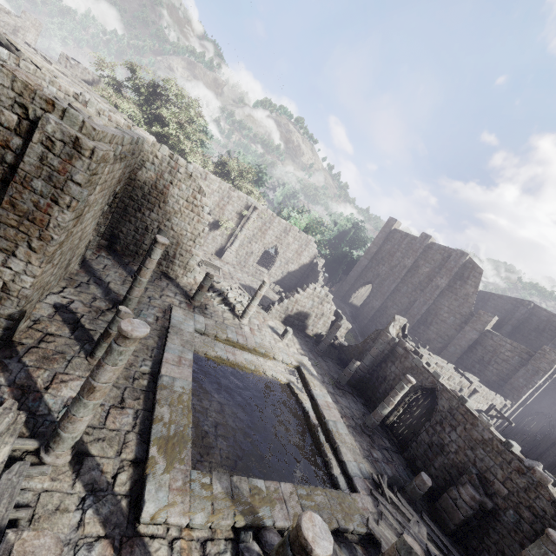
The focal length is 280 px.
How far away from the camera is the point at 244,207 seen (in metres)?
28.0

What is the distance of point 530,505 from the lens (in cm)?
1113

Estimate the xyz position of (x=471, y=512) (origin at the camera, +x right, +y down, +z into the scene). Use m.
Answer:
(8.26, 10.01, 11.88)

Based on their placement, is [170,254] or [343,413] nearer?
[343,413]

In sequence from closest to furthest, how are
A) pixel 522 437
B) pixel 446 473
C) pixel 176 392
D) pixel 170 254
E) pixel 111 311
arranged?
1. pixel 176 392
2. pixel 111 311
3. pixel 446 473
4. pixel 170 254
5. pixel 522 437

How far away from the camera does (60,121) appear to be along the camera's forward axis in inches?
259

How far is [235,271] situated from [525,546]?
81.6 ft

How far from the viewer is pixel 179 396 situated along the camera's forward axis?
31.9 ft

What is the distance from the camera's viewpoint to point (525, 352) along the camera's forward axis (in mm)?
22812

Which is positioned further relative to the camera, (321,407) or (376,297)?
(376,297)

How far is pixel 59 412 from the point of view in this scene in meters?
7.48

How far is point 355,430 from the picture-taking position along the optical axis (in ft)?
49.1

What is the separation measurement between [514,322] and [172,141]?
4011 cm

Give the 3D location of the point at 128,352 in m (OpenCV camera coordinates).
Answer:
(-3.17, 1.57, 5.89)

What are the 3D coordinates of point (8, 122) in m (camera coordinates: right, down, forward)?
(-6.30, -3.64, 6.50)

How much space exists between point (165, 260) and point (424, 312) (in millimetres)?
25483

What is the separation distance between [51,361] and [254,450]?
7.51m

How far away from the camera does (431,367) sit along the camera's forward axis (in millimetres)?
17281

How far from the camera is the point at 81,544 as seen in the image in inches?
220

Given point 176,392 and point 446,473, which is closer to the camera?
point 176,392

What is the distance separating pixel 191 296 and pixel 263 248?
45.3 feet

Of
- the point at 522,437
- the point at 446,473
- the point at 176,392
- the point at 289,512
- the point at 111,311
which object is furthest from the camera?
the point at 522,437

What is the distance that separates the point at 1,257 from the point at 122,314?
3281 millimetres
